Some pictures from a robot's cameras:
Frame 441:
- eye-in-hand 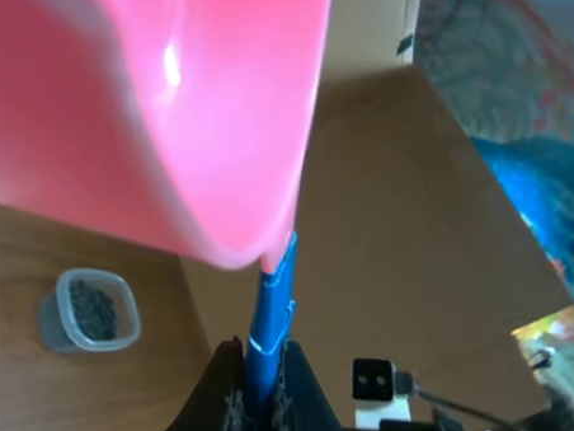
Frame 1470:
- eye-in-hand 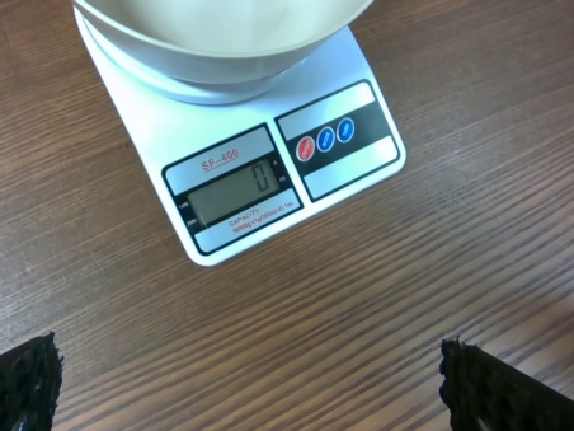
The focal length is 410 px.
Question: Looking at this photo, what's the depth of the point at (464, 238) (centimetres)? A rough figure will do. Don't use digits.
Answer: twenty-nine centimetres

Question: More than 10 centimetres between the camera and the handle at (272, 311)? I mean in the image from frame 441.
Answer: no

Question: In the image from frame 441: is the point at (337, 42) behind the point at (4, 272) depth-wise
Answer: yes

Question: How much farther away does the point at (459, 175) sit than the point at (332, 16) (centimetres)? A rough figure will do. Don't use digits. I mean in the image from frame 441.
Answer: nineteen centimetres

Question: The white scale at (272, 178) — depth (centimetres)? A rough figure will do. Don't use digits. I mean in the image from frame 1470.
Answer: twenty-four centimetres

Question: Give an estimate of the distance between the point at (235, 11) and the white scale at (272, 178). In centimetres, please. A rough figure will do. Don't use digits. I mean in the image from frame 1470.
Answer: ten centimetres

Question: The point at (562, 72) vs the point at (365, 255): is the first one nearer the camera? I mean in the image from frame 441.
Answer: no

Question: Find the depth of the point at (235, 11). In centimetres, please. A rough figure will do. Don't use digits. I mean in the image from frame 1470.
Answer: twenty-three centimetres

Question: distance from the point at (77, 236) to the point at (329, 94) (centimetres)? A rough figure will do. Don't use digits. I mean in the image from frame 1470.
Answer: seventeen centimetres

